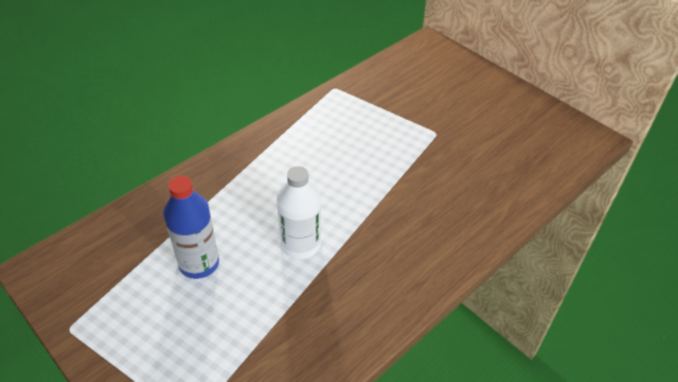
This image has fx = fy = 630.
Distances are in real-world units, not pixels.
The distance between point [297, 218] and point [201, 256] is 5.8 in.
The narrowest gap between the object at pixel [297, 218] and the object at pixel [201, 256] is 3.7 in.
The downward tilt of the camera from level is 47 degrees.
